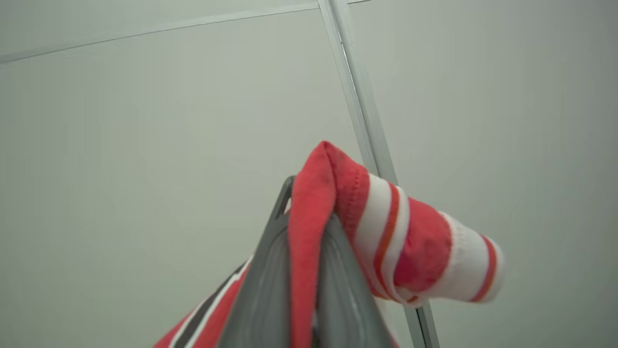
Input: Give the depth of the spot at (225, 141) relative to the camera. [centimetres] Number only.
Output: 51.8
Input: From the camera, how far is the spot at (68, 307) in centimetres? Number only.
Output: 43.2
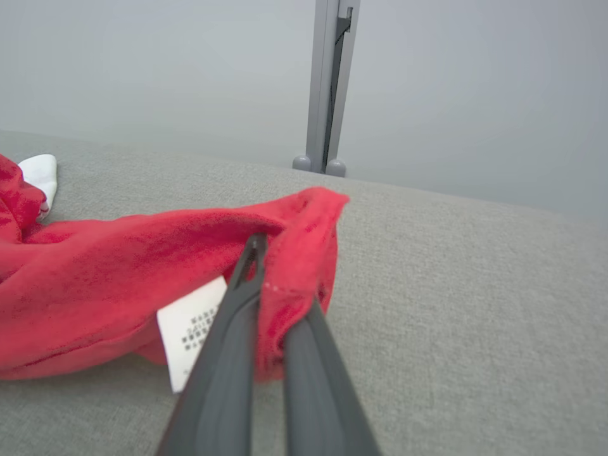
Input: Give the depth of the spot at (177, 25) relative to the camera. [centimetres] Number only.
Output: 52.9
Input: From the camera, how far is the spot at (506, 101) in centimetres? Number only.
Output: 49.5
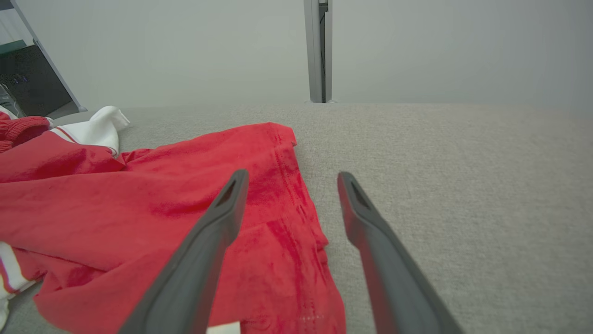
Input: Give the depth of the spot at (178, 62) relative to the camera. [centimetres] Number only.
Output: 68.6
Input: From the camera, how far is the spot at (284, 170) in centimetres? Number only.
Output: 20.1
